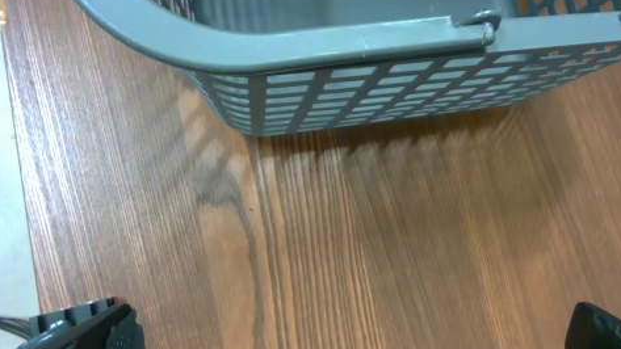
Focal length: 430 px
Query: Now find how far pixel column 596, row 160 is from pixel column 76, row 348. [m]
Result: 0.585 m
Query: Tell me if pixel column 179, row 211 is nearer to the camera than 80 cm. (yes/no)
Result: Yes
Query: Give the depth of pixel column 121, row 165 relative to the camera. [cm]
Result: 42.8 cm
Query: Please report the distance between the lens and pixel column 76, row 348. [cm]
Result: 7.9 cm
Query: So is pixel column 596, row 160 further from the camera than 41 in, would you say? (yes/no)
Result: No
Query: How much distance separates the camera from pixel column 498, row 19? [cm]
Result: 17.9 cm
